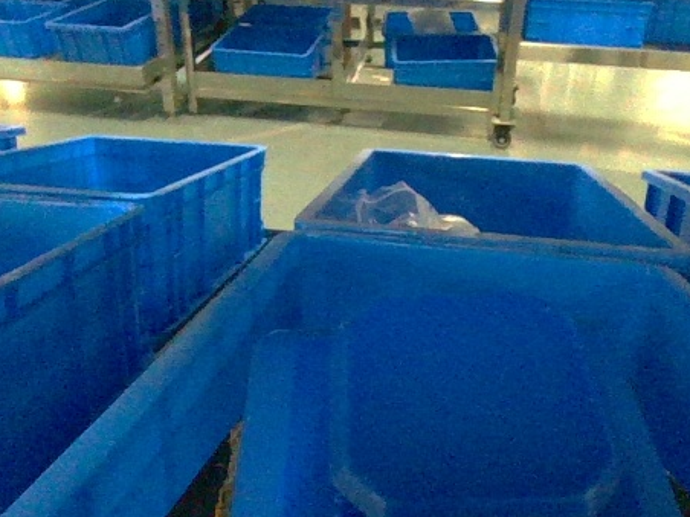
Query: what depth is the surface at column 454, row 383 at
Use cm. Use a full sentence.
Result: Measured from the camera, the surface at column 454, row 383 is 7.1 cm away.
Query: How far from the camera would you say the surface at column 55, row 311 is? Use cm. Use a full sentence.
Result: The z-distance from the camera to the surface at column 55, row 311 is 45.2 cm.
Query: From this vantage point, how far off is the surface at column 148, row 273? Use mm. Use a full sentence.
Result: The distance between the lens and the surface at column 148, row 273 is 634 mm.
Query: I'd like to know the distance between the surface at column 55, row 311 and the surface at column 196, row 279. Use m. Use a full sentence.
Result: The straight-line distance between the surface at column 55, row 311 and the surface at column 196, row 279 is 0.316 m.
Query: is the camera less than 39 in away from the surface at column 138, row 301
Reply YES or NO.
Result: YES
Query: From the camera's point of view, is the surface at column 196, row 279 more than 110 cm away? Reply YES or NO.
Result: NO
